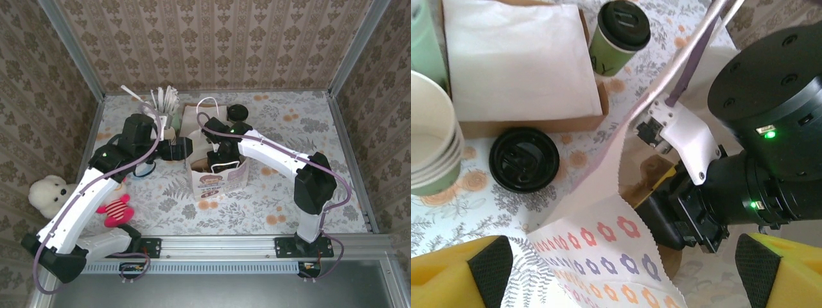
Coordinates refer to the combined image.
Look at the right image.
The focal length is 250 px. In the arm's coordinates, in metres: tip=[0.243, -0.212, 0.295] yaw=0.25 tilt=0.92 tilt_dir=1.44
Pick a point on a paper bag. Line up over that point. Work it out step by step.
Paper bag: at (604, 247)
Going straight down, the gripper lands at: (529, 252)
Error right in the picture: about 0.015 m
Error up in the picture: about 0.000 m
Picture right, in the arm's axes = (cos(yaw), sin(yaw)) = (cos(0.25), sin(0.25)) = (0.969, 0.247)
Picture up, in the arm's axes = (-sin(yaw), cos(yaw)) = (-0.247, 0.969)
Move = error right * picture right + error up * picture up = 0.015 * (0.969, 0.247) + 0.000 * (-0.247, 0.969) = (0.015, 0.004) m
Goal = tip + move = (0.243, -0.212) + (0.015, 0.004) = (0.258, -0.208) m
Length of the move = sqrt(0.015^2 + 0.004^2) = 0.016 m
Lined up before moving (within 0.02 m)? 0.016 < 0.02, so yes
